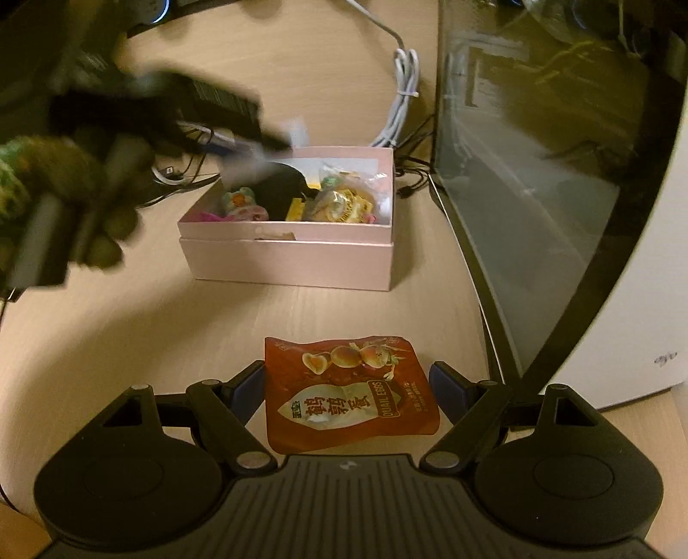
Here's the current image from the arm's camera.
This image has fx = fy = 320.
(1) Estimate the distance from the camera to point (211,149). Roughly is fine.
Solution: It's about 18cm away.
(2) Which is the closer of the two, point (456,291) or point (329,439)?
Solution: Point (329,439) is closer to the camera.
(3) Can you measure point (456,291) to point (326,289)? Roughly is fine.
Solution: ~12cm
(4) Find which of point (326,289) and point (335,438) lies farther from the camera.
Solution: It would be point (326,289).
(5) Looking at this photo, what's the depth of point (271,86)? Roughly is fine.
Solution: 40cm, roughly.
(6) How far is point (211,149) away from point (455,206)? Roughly is fine.
Solution: It's about 24cm.
(7) Give me the range from the camera to point (455,206). Roughly is fine.
Solution: I'd say 32cm.
